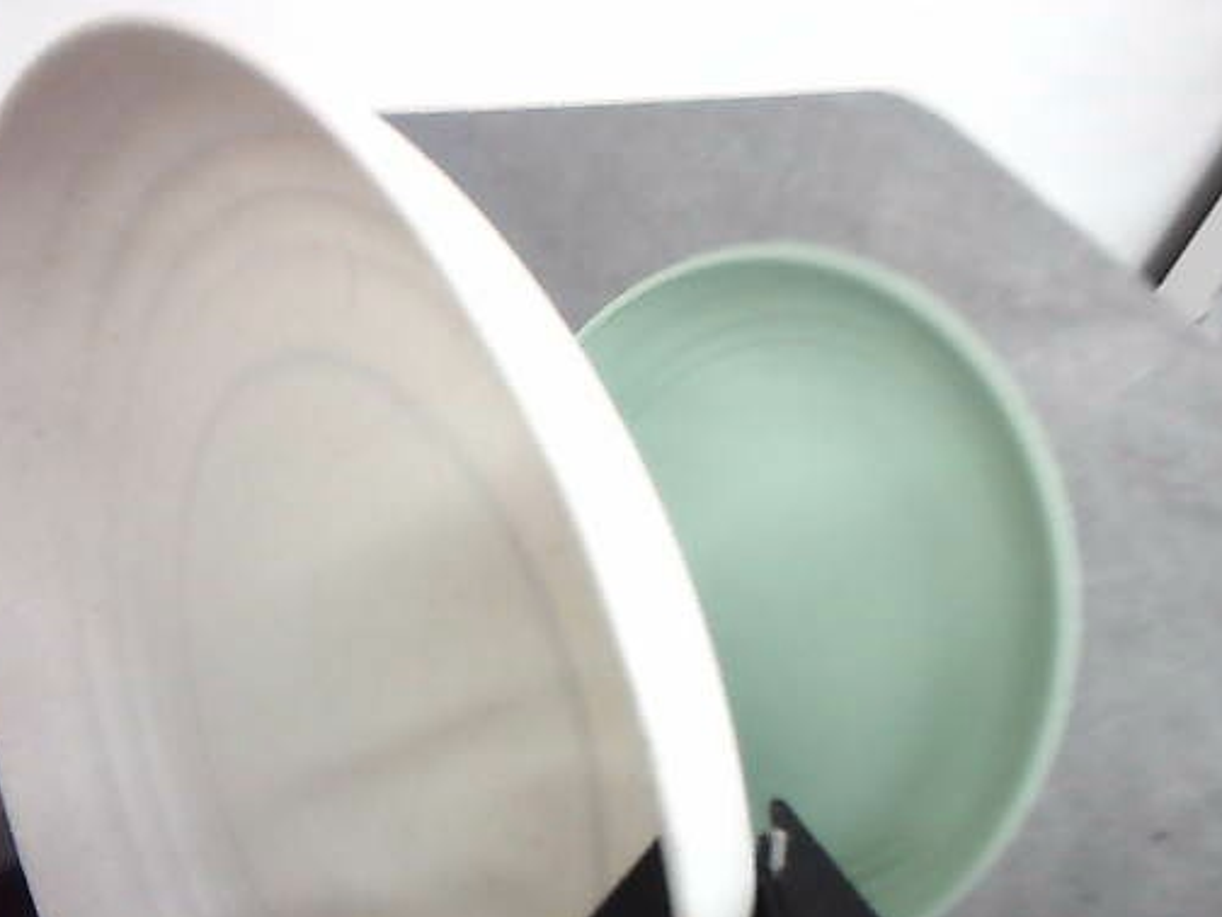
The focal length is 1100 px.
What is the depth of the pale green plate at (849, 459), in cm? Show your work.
Real span: about 17.5 cm
Edge pixels: (762, 248), (984, 861)
Apparent span = sqrt((984 - 762)^2 + (861 - 248)^2) = 652 px
Distance from the camera = focal length * real span / apparent span = 1100 * 17.5 / 652 = 29.5 cm
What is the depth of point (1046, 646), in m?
0.271
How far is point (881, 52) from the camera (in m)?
0.846
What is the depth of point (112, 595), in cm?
21.9
